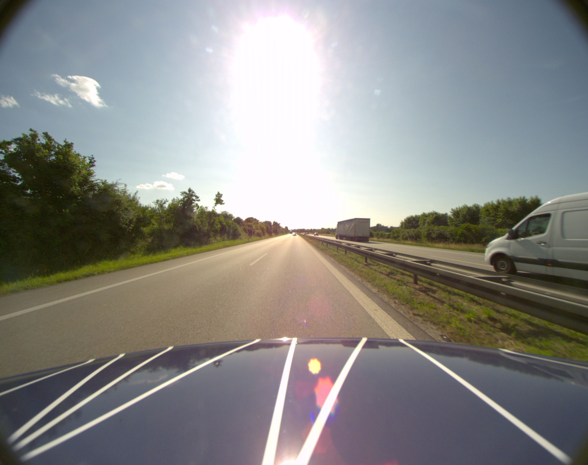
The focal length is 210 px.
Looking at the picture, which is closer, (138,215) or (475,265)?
(475,265)

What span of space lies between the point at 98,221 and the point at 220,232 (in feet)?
71.4

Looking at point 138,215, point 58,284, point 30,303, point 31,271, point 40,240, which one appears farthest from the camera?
point 138,215

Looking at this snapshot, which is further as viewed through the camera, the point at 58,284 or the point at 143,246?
the point at 143,246

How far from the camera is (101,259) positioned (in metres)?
13.0

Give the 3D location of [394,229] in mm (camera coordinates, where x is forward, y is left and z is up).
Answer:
(57089, -27359, 1463)

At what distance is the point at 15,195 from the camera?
9312mm

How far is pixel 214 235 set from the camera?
31928 millimetres

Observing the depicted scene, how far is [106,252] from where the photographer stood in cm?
1364

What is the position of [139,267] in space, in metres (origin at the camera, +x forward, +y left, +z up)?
(11.35, 8.54, -1.80)

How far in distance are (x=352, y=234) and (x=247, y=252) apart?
2258 cm

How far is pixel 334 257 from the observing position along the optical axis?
12566 millimetres

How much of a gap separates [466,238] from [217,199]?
39.8m

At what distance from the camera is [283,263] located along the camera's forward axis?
1105 centimetres

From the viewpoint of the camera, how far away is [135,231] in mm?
16849

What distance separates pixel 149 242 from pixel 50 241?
255 inches

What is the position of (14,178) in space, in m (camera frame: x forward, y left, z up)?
(9.31, 12.66, 2.54)

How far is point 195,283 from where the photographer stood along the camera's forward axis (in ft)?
23.7

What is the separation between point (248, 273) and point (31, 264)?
10653mm

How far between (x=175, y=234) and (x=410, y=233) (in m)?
45.5

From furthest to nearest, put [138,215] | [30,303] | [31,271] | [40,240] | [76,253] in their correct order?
[138,215]
[76,253]
[40,240]
[31,271]
[30,303]

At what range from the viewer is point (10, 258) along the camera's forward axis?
29.6 ft
